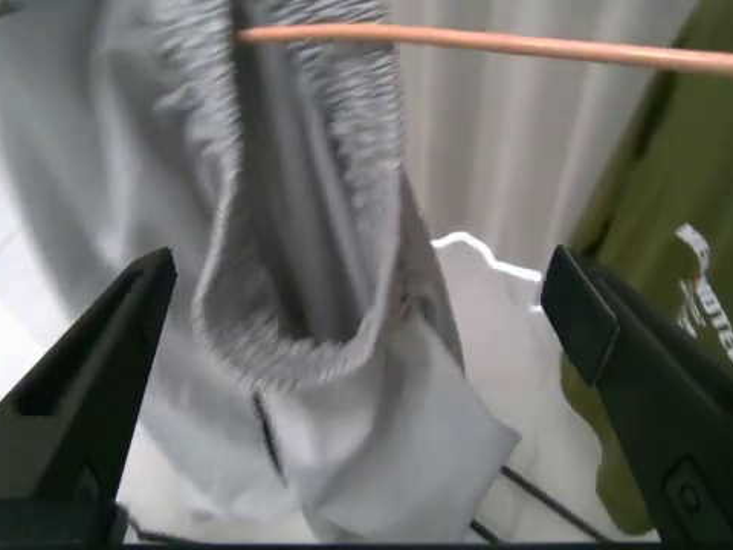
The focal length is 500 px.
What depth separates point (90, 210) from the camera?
0.317m

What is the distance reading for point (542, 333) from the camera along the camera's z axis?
54.48 inches

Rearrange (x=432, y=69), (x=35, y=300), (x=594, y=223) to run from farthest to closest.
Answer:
(x=35, y=300) → (x=432, y=69) → (x=594, y=223)

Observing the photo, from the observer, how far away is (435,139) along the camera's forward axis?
1387 millimetres

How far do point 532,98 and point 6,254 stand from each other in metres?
1.827

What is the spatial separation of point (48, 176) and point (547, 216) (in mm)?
1237

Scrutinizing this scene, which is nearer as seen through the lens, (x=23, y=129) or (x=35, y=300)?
(x=23, y=129)

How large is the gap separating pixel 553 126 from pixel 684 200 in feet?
2.372

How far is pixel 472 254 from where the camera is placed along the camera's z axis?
5.275 ft

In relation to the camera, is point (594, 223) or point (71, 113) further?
point (594, 223)

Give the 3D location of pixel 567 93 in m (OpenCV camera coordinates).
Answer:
(0.433, -0.394, 1.109)

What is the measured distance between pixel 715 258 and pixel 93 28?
53.0cm

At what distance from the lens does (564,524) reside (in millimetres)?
1066

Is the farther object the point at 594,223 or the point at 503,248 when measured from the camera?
the point at 503,248

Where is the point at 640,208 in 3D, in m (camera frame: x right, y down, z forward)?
(0.313, -0.077, 0.594)

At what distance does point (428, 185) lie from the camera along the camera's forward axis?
1499 millimetres

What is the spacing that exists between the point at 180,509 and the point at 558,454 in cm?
86.9

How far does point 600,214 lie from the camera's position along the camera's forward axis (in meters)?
0.662

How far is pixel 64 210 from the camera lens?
31.9 centimetres

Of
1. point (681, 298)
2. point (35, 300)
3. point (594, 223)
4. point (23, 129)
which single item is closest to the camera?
point (23, 129)

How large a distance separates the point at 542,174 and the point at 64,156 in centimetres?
117.3

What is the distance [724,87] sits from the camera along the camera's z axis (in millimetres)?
452

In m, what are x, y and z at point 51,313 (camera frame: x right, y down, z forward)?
(-1.018, 0.126, 1.504)
